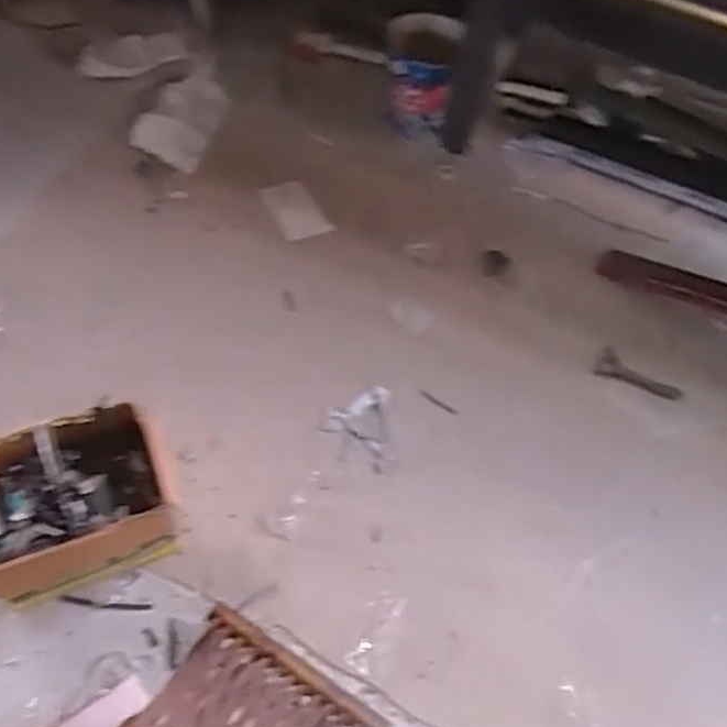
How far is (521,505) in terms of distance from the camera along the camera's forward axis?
160.6 centimetres

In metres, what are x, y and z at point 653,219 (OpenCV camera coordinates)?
(0.795, -0.394, 2.027)

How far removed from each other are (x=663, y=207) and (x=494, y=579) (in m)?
1.18

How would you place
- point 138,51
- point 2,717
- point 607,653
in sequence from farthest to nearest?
point 138,51 → point 607,653 → point 2,717

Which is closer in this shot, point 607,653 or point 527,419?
point 607,653

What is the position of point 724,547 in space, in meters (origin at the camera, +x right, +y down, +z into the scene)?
(0.770, 0.392, 1.563)

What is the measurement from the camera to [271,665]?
3.574 ft

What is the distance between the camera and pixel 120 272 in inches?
74.48

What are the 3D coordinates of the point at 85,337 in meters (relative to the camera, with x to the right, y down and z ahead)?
(-0.673, -0.064, 1.767)

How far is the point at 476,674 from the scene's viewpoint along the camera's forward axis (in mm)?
1406

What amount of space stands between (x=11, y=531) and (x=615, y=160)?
1.85 m

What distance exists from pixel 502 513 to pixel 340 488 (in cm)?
36.2

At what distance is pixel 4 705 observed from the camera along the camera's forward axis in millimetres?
1249

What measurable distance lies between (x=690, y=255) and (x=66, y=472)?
162.2cm

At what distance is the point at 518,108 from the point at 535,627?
1.47 meters

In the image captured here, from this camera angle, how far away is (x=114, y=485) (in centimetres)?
133.7

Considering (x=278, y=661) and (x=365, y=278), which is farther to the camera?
(x=365, y=278)

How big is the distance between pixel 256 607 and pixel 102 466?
1.288 feet

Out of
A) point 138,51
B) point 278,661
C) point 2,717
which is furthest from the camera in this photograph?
point 138,51

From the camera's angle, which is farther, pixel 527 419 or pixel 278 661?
pixel 527 419

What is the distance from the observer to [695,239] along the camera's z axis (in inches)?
78.57

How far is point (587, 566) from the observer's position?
1543 mm

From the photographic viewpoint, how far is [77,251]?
6.465 ft
